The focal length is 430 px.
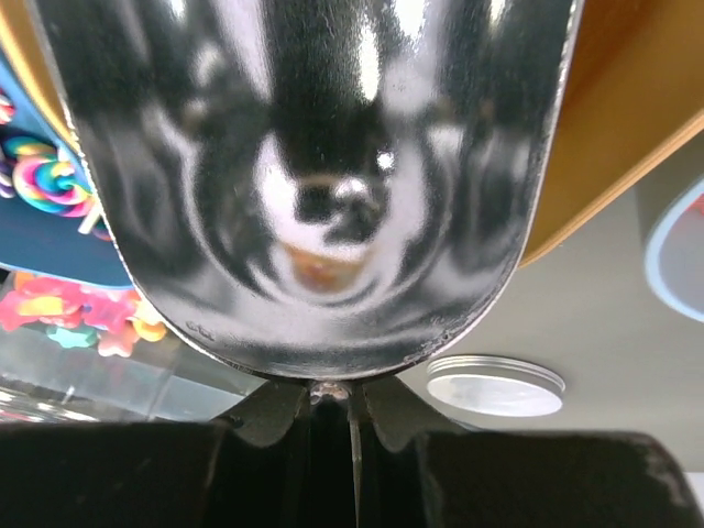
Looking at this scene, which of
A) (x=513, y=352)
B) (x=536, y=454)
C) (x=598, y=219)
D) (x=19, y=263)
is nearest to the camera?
(x=536, y=454)

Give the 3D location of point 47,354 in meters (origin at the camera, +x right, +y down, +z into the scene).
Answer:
(-0.147, 0.042, 0.205)

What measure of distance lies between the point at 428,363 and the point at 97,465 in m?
0.273

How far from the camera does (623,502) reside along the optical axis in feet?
0.098

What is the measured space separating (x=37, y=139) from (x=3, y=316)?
8.6cm

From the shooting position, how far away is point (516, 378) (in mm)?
253

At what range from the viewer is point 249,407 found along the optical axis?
0.074 metres

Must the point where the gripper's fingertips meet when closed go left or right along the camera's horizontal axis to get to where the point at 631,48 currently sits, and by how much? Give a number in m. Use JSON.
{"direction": "right", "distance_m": 0.058}

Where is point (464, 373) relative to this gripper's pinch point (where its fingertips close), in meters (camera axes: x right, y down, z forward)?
(0.073, 0.045, 0.116)

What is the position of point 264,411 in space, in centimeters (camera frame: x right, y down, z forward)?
(-1.5, 2.4, 7.2)

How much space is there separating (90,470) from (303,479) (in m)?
0.028

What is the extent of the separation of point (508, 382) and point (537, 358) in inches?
0.91

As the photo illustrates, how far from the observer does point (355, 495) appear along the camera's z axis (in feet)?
0.201

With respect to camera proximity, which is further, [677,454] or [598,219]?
[677,454]

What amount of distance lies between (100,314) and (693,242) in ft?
0.733

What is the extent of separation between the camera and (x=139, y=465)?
0.031 metres

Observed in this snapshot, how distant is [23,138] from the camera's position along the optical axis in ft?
0.496

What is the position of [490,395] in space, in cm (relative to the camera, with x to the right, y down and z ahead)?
(9.3, 8.6, 29.0)

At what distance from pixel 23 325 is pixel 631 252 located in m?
0.252

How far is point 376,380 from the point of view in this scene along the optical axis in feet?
0.292

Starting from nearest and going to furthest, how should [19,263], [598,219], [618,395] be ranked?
[598,219] → [19,263] → [618,395]

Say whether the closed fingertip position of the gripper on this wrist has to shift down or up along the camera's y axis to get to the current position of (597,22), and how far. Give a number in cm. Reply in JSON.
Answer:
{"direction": "up", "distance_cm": 6.9}

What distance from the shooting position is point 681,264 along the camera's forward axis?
0.305ft

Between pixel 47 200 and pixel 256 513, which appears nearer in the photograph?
pixel 256 513

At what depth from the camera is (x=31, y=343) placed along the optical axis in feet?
0.658

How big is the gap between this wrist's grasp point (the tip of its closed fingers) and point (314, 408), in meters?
0.075
